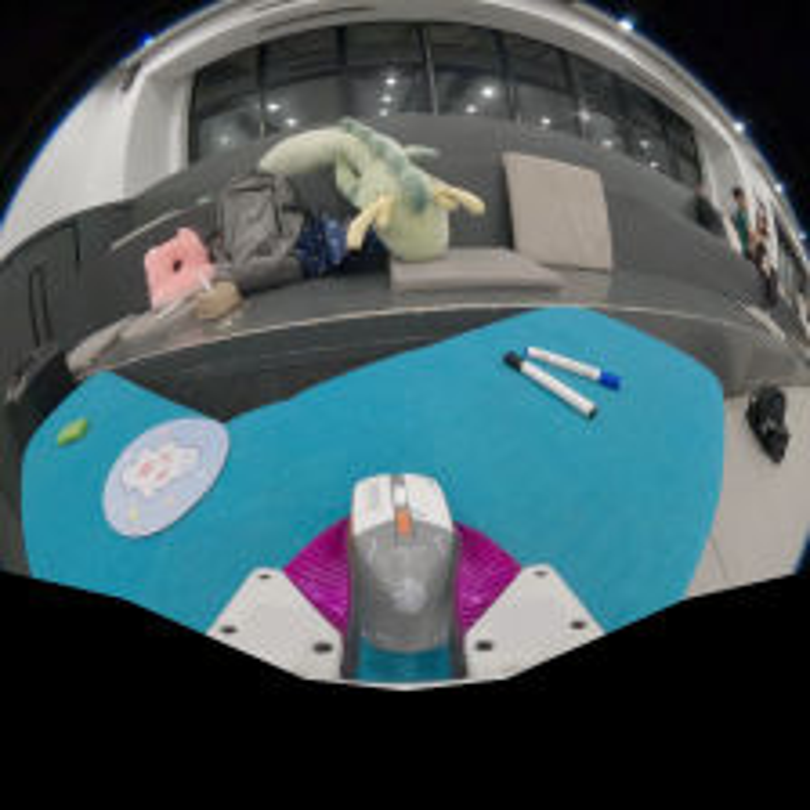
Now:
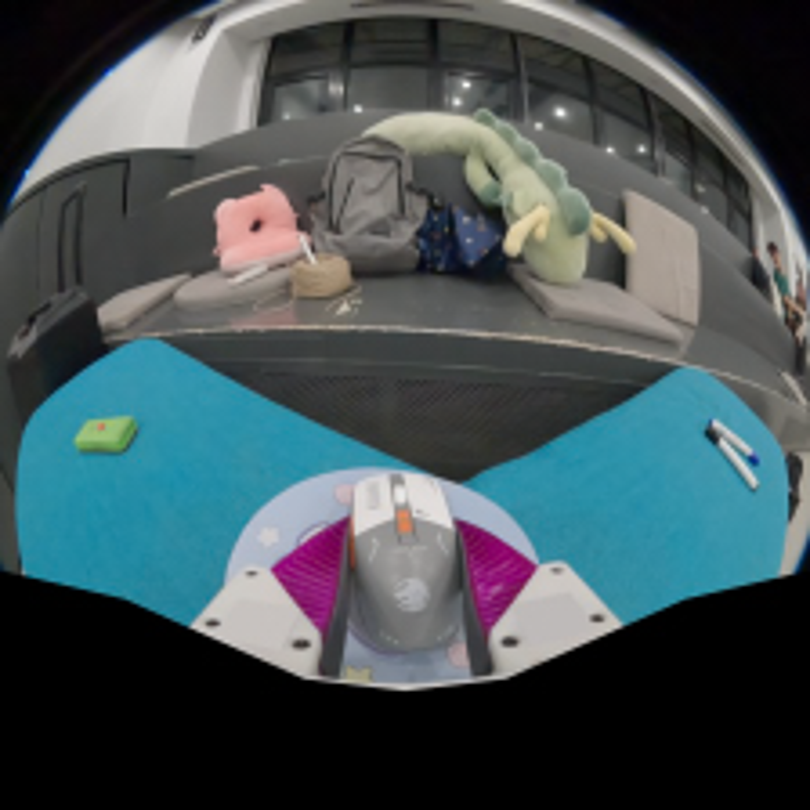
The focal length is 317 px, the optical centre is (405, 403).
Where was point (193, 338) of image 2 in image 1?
[131, 365]
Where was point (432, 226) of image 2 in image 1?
[307, 236]
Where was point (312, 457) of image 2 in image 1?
[163, 420]
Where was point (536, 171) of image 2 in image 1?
[386, 163]
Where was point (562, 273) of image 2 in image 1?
[418, 250]
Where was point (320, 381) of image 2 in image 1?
[212, 382]
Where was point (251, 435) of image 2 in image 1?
[140, 415]
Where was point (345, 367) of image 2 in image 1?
[225, 367]
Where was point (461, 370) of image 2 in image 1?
[305, 353]
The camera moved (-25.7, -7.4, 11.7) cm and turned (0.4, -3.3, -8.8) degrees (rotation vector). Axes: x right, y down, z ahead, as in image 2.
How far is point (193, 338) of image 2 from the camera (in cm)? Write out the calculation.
Same point in image 1: (131, 365)
Lens distortion: too large to triangulate
Estimated depth: about 52.4 cm
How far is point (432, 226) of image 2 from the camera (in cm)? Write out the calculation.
Same point in image 1: (307, 236)
Lens distortion: too large to triangulate
Estimated depth: about 79.9 cm
